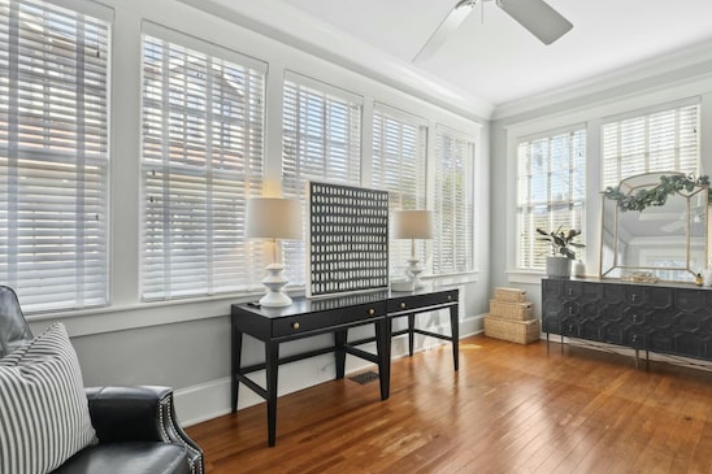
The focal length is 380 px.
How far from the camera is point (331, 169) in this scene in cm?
318

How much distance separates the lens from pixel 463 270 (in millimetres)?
4626

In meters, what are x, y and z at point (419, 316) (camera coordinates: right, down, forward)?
(0.64, 0.82, 3.97)

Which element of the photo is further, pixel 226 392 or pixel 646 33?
pixel 646 33

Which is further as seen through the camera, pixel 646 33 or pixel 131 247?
pixel 646 33

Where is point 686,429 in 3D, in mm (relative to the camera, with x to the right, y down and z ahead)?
(2004, 1176, 2427)

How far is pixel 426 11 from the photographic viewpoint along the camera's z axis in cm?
285

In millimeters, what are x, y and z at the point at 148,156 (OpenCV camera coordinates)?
(-1231, -475, 2206)

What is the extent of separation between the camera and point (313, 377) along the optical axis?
2.99 metres

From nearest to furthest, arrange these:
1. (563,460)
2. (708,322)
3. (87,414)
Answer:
1. (87,414)
2. (563,460)
3. (708,322)

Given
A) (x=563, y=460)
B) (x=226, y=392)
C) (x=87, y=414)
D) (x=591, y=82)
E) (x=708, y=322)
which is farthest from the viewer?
(x=591, y=82)

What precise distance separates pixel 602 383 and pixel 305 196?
281cm

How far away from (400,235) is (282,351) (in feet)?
4.62

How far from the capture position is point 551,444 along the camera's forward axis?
2199 millimetres

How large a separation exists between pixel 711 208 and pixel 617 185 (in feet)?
2.49

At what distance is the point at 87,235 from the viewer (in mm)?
1975

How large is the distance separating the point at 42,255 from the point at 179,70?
1.32m

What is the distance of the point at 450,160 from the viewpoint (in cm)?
447

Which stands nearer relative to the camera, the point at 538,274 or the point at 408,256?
the point at 408,256

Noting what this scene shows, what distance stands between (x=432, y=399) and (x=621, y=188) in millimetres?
2971

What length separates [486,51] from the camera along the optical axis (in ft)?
11.6

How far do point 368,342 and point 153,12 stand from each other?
2.76m

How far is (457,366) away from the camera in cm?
347
